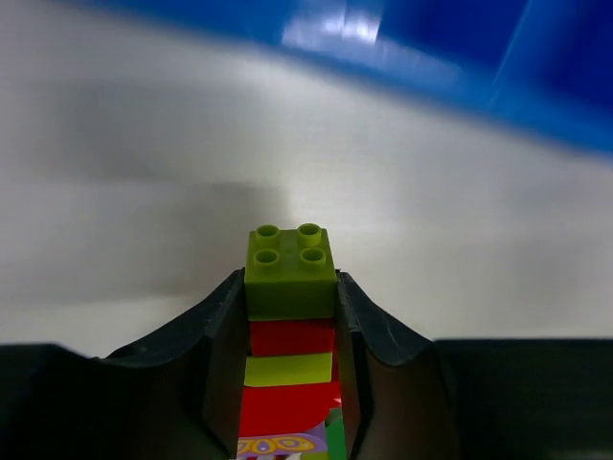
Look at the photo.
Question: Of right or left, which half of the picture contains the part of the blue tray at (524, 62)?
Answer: right

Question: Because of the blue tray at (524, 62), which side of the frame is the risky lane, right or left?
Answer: right

